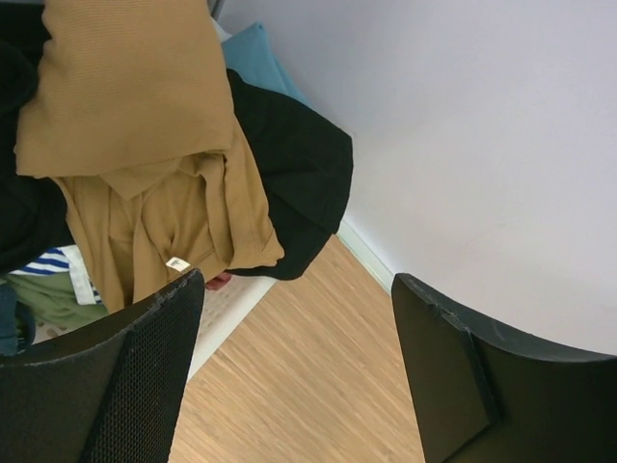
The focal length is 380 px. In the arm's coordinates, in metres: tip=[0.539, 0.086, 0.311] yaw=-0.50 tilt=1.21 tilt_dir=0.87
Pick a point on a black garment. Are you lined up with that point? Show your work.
Black garment: at (301, 151)
Spot straight below the gripper: (168, 319)
Error right in the picture ~ 0.085 m
Error up in the picture ~ 0.153 m
Picture right, in the arm's axes = (cos(yaw), sin(yaw)) = (cos(-0.50), sin(-0.50)) = (0.878, -0.479)
Picture up, in the arm's axes = (-sin(yaw), cos(yaw)) = (0.479, 0.878)
Move = error right * picture right + error up * picture up = 0.085 * (0.878, -0.479) + 0.153 * (0.479, 0.878) = (0.148, 0.094) m
Target = tip + move = (0.539, 0.086) + (0.148, 0.094) = (0.687, 0.180) m
Distance to move = sqrt(0.148**2 + 0.094**2) = 0.175 m
Lined up (within 0.02 m)? 0.175 >= 0.02, so no
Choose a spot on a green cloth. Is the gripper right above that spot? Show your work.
Green cloth: at (48, 294)
Spot straight below the gripper: (168, 319)
Error right in the picture ~ -0.106 m
Error up in the picture ~ 0.014 m
Picture right, in the arm's axes = (cos(yaw), sin(yaw)) = (cos(-0.50), sin(-0.50)) = (0.878, -0.479)
Picture up, in the arm's axes = (-sin(yaw), cos(yaw)) = (0.479, 0.878)
Move = error right * picture right + error up * picture up = -0.106 * (0.878, -0.479) + 0.014 * (0.479, 0.878) = (-0.086, 0.063) m
Target = tip + move = (0.539, 0.086) + (-0.086, 0.063) = (0.453, 0.149) m
Distance to move = sqrt((-0.086)**2 + 0.063**2) = 0.107 m
Lined up (within 0.02 m)? 0.107 >= 0.02, so no
